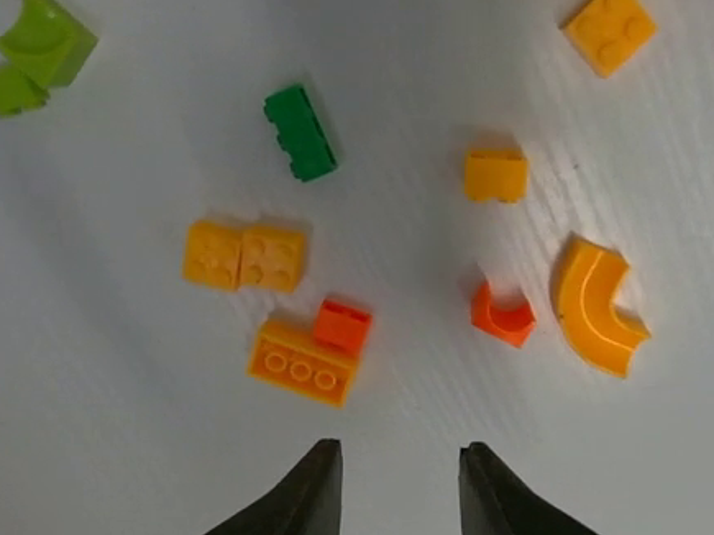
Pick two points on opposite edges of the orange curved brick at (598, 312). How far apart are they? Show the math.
Physical size ≈ 4.4 cm
Opposite edges: (576, 240), (619, 376)
Size in pixels = √((619 - 576)² + (376 - 240)²) = 143 px
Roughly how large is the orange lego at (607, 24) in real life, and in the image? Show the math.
Physical size ≈ 1.7 cm
Opposite edges: (587, 4), (634, 52)
Size in pixels = √((634 - 587)² + (52 - 4)²) = 67 px
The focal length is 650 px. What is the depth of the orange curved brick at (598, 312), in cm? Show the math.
Depth = focal length × physical size / size in pixels = 650 × 4.4 / 143 = 20.0 cm
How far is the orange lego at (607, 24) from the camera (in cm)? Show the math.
Depth = focal length × physical size / size in pixels = 650 × 1.7 / 67 = 16.5 cm
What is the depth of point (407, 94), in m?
0.17
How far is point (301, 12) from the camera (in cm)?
16.4
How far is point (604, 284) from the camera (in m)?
0.18
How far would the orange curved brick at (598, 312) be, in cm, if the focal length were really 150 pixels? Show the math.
Depth = focal length × physical size / size in pixels = 150 × 4.4 / 143 = 4.6 cm
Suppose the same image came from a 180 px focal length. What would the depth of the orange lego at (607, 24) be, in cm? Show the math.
Depth = focal length × physical size / size in pixels = 180 × 1.7 / 67 = 4.6 cm
